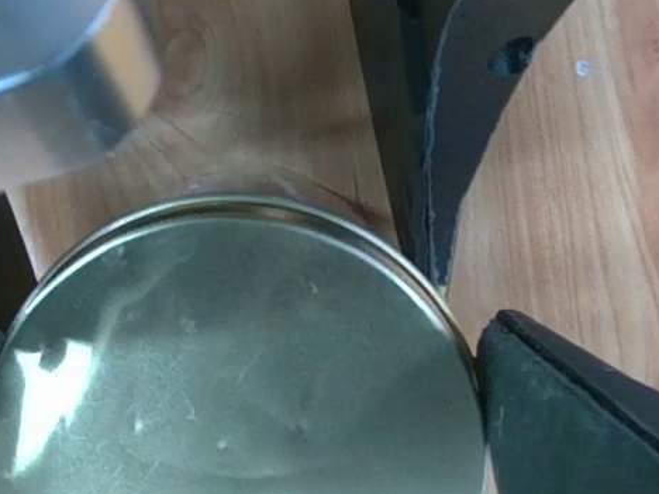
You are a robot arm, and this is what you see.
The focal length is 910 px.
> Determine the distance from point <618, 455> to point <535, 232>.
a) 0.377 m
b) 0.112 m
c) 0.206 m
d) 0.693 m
b
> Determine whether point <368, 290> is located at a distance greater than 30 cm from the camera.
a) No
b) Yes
a
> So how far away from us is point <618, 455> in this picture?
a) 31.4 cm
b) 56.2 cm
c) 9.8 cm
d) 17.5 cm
c
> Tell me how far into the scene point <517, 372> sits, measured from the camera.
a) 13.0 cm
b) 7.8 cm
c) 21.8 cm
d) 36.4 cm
a
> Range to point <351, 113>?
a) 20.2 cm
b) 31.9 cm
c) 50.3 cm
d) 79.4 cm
a
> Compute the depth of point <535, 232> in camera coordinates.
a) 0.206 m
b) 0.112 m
a
